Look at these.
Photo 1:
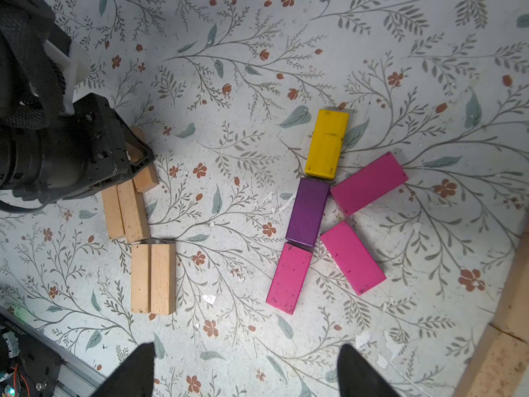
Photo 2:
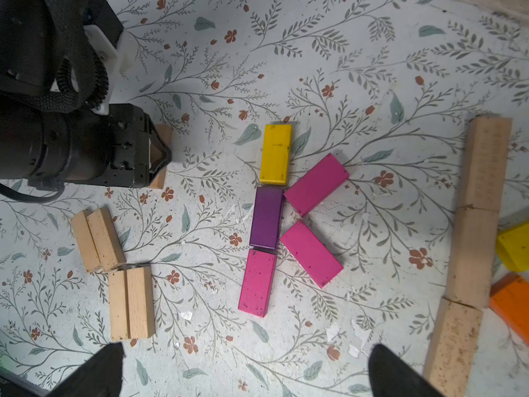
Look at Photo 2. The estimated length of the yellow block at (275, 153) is 2.4 in.
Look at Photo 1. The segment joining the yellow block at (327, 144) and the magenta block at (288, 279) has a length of 5.0 in.
